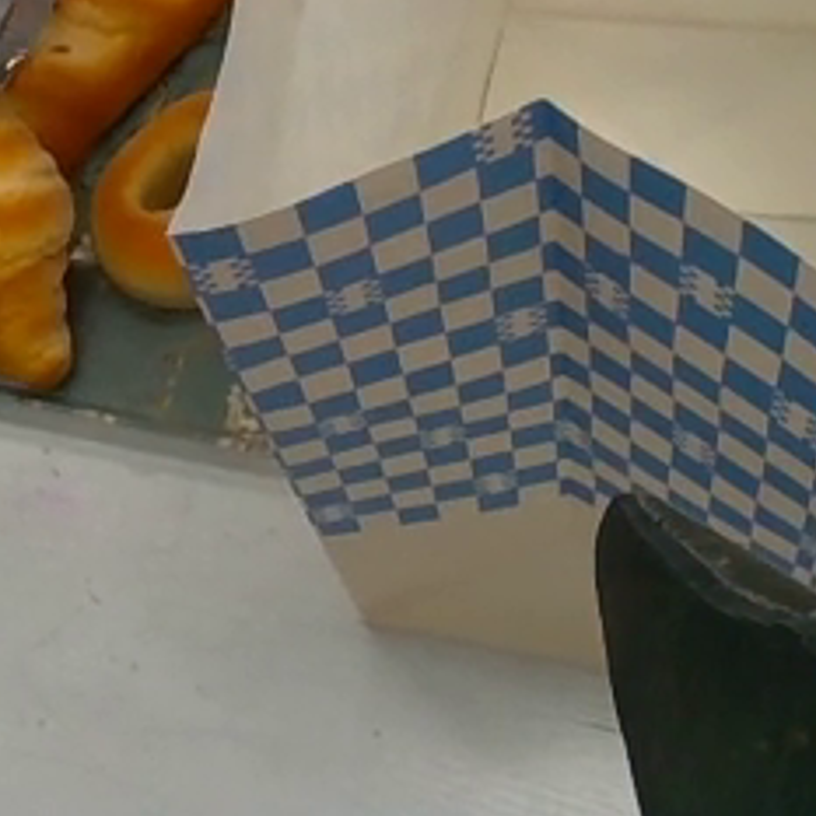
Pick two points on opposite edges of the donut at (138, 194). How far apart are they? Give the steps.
Physical span ≈ 7.6 cm
Edge pixels: (140, 300), (152, 122)
Span in the image = √((152 − 140)² + (300 − 122)²) = 178 px
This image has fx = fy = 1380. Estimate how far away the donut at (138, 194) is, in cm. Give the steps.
Distance = focal length × physical span ÷ span in the image = 1380 × 7.6 ÷ 178 = 58.9 cm
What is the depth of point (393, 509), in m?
0.398
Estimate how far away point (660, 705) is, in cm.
13.0
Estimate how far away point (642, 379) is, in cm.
30.7
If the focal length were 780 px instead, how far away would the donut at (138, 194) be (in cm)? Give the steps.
Distance = focal length × physical span ÷ span in the image = 780 × 7.6 ÷ 178 = 33.3 cm
